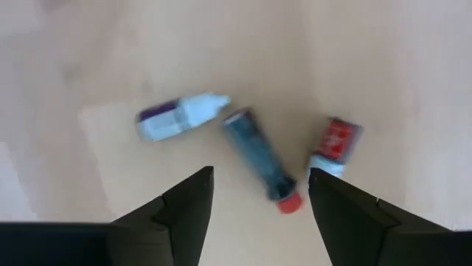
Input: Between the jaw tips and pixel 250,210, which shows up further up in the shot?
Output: In the shot, the jaw tips appear further up.
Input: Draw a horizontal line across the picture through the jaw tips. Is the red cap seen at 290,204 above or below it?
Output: The red cap seen at 290,204 appears below the jaw tips in the picture.
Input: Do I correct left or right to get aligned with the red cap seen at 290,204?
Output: Right, no doubt.
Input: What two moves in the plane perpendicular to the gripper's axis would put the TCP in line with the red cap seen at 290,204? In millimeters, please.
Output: You'd move 23 mm to the right and 36 mm down.
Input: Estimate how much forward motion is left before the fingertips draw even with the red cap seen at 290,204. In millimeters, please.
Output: It's 29 mm.
